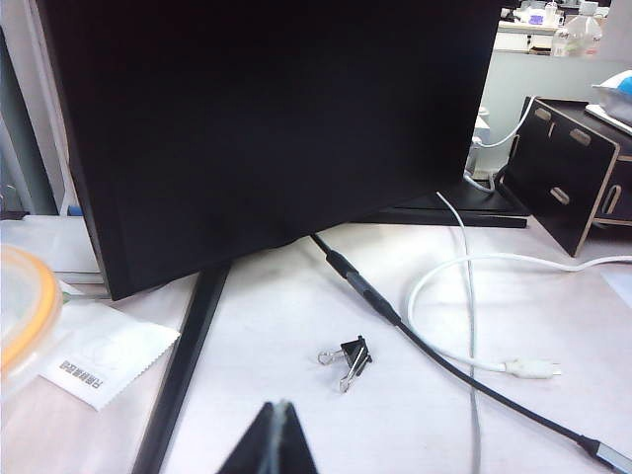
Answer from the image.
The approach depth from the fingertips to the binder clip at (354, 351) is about 16.3 centimeters.
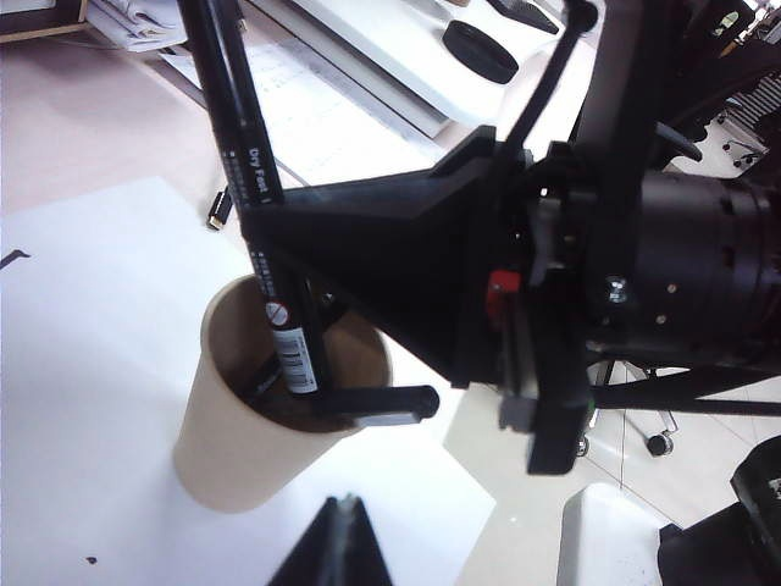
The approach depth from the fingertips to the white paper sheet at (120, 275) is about 20.2 centimeters.
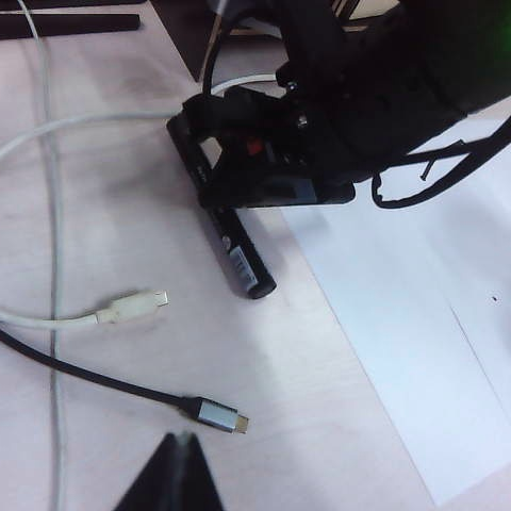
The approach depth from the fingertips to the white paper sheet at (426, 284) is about 22.3 centimeters.
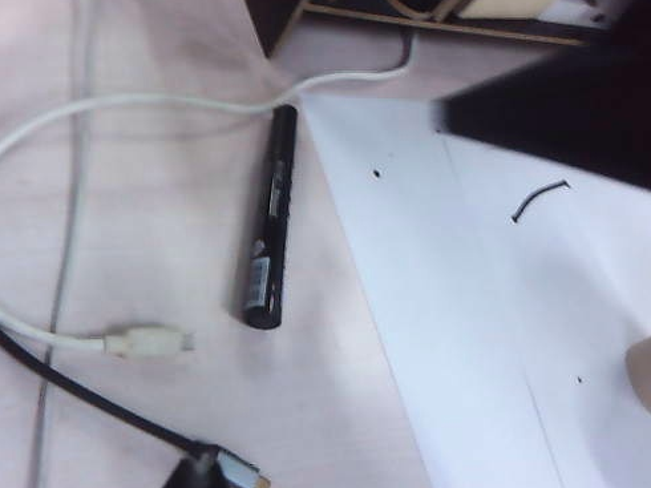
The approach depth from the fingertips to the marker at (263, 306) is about 16.3 centimeters.
